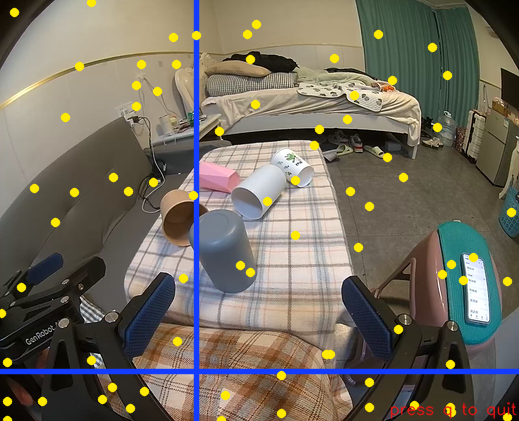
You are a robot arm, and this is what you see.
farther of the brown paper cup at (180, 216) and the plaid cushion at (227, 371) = brown paper cup
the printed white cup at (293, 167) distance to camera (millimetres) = 408
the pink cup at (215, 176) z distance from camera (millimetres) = 438
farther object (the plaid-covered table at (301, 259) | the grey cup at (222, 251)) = plaid-covered table
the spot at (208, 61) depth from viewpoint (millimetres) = 1725
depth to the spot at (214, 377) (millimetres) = 149
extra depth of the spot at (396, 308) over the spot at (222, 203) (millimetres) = 177
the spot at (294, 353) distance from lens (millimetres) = 181
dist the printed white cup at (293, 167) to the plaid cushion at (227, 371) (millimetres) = 379
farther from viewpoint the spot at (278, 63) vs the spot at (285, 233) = spot at (278, 63)
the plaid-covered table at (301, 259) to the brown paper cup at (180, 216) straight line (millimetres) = 263
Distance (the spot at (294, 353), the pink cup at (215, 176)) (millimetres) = 379
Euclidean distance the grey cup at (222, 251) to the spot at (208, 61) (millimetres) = 2426
